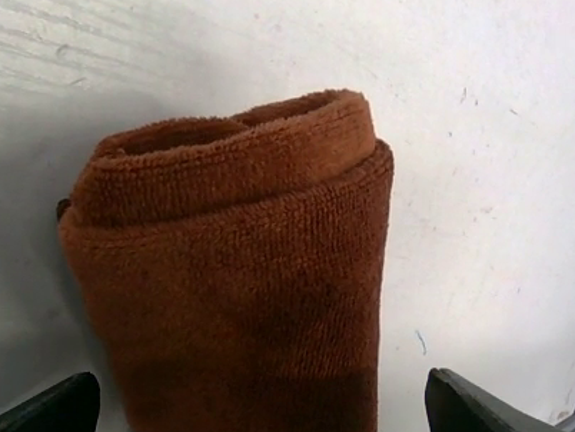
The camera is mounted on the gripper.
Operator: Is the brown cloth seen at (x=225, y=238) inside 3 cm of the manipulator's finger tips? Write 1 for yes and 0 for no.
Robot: 0
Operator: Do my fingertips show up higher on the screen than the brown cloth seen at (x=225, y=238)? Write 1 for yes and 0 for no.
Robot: 0
